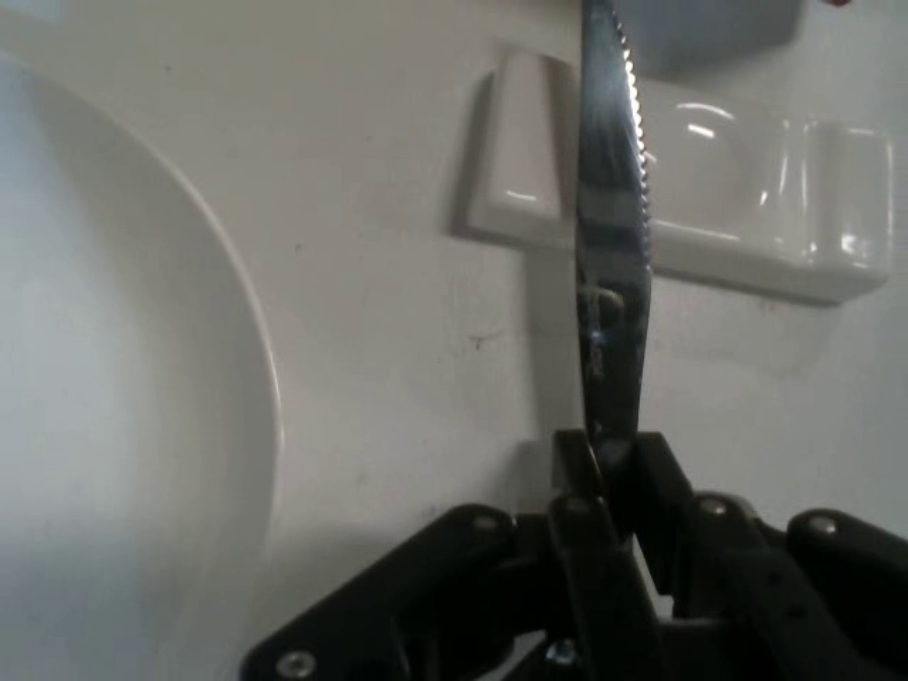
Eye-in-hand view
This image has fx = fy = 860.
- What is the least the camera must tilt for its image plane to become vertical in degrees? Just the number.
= 82
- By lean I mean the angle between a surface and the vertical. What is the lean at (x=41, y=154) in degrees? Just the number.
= 54
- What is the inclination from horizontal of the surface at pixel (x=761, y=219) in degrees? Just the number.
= 3
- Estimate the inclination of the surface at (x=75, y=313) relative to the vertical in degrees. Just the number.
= 82
